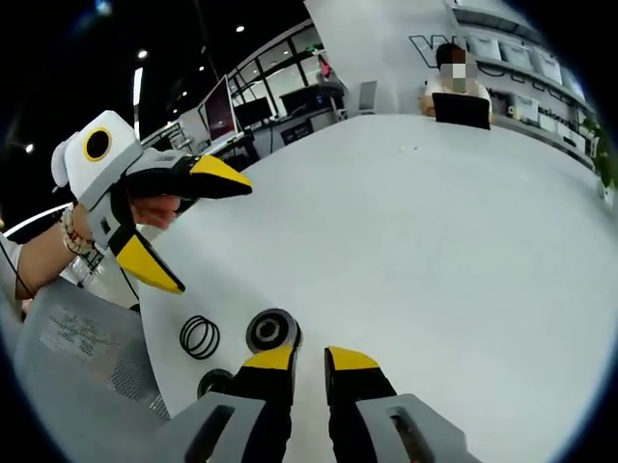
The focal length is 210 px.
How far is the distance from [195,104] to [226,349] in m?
6.093

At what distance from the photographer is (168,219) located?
6.72 inches

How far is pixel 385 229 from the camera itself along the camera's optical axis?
0.213m

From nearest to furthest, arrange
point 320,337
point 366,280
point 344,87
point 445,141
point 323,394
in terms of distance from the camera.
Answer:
point 323,394 < point 320,337 < point 366,280 < point 445,141 < point 344,87

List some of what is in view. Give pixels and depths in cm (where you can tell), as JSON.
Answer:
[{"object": "wheel", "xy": [271, 329], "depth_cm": 14.0}, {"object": "rings", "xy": [199, 338]}]

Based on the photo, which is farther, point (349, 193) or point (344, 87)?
point (344, 87)

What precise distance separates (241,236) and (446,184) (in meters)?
0.314

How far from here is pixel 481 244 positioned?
15.4 centimetres

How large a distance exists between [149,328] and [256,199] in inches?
11.71

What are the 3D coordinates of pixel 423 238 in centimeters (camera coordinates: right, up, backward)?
(11.5, 0.9, -18.6)

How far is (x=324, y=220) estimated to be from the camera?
0.257 metres

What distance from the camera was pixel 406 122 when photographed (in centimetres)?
61.1

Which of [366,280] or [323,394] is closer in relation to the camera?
[323,394]

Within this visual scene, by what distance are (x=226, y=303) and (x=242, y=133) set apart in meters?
0.619

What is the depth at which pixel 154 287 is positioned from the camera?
26.7cm

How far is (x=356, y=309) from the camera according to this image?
15.5cm

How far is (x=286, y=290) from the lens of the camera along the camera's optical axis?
0.623 feet

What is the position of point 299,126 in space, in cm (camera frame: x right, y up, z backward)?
(-12.0, 131.2, -193.6)
